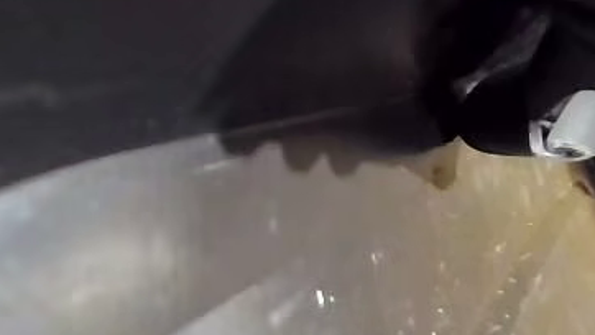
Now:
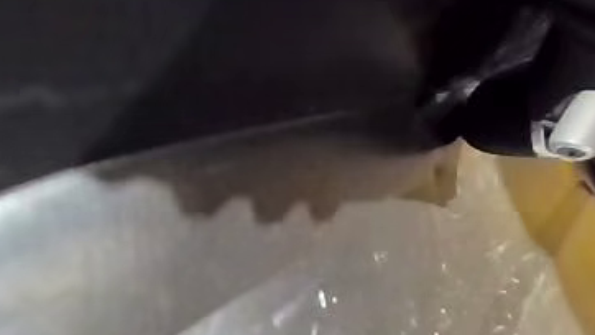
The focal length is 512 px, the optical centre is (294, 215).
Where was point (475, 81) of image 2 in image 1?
on the gripper
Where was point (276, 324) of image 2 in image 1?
moved
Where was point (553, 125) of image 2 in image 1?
on the gripper
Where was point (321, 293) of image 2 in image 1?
moved
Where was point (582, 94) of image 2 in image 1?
on the gripper
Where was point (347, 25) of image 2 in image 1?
on the gripper
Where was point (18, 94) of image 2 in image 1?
on the gripper
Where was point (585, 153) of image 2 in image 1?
on the gripper
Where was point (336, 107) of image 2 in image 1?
on the gripper
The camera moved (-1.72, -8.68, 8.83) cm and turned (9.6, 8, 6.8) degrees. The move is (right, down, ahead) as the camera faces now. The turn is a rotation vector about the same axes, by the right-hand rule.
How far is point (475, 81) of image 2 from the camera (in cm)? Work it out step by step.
Match in image 1: it moves with the camera, so can't triangulate
Estimated depth ≈ 10.2 cm
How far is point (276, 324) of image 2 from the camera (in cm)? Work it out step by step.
Match in image 1: it moved, so can't triangulate
Estimated depth ≈ 8.7 cm
